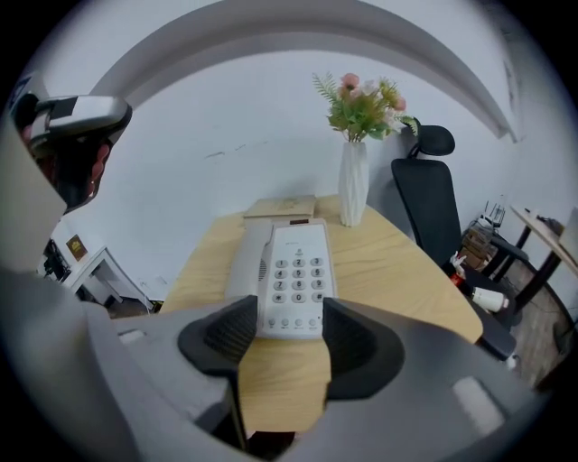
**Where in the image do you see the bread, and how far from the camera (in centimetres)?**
no bread in this image

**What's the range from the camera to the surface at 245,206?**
56.9 centimetres

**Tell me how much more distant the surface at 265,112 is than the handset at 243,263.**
17.7 centimetres

